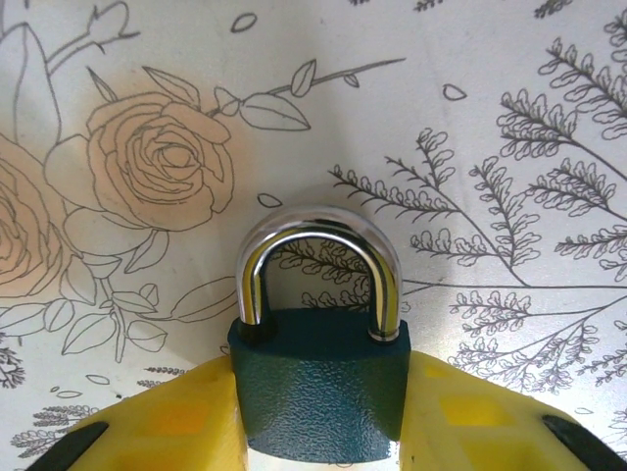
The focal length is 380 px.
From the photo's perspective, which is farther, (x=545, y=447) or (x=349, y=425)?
(x=349, y=425)

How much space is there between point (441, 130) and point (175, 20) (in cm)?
4.7

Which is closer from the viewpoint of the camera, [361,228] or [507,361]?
[361,228]

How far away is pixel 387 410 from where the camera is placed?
75 mm

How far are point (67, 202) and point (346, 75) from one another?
2.24 inches

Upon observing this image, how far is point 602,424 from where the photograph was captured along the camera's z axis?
108 millimetres

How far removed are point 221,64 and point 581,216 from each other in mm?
74

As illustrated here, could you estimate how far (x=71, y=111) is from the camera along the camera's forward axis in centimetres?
6.4

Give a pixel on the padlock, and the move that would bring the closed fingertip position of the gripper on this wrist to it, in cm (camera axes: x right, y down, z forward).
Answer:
[317,393], offset (-0.2, -0.2, -1.5)

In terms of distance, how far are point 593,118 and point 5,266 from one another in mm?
118

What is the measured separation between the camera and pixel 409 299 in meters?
0.085

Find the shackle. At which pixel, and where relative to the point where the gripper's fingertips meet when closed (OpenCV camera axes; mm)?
[317,250], offset (-2, -31, -15)

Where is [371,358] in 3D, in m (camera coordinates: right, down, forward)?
(0.011, 0.024, 0.076)

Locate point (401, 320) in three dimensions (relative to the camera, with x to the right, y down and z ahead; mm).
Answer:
(19, 19, 87)

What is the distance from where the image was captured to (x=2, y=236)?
0.075 m

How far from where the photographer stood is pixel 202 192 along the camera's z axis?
2.83 inches

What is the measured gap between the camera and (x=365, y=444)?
84mm

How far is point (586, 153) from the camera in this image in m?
0.070
